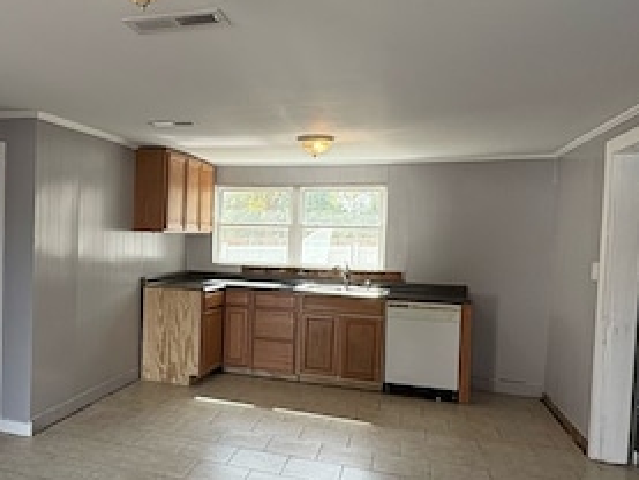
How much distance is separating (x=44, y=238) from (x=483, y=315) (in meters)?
4.30

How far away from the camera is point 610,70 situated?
3.25 meters

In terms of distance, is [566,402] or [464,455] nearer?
[464,455]

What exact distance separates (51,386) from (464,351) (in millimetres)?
3606

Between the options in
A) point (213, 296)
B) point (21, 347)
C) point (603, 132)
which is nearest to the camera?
point (21, 347)

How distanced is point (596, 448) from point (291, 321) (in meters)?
2.62

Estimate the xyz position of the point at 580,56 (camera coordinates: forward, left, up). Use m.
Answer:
(2.98, -1.02, 0.77)

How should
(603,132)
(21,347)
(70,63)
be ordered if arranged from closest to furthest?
(70,63) → (21,347) → (603,132)

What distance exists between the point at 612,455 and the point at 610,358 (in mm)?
656

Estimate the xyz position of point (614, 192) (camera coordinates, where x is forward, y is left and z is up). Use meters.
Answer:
(4.59, -1.78, 0.29)

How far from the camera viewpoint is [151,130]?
4660 mm

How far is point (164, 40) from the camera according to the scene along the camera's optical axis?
7.99 feet

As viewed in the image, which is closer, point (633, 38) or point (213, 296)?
point (633, 38)

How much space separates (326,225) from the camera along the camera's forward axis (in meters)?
6.88

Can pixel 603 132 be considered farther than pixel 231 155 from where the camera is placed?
No

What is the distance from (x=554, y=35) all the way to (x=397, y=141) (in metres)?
2.72

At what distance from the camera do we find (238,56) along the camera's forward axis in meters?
2.72

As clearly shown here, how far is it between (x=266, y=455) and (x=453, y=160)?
146 inches

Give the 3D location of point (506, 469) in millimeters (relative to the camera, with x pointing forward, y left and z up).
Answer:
(4281, -1092, -1465)

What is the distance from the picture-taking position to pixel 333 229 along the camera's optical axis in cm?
686

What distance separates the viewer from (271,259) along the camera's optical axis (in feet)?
22.9

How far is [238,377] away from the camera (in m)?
6.19

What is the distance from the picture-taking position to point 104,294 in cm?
502
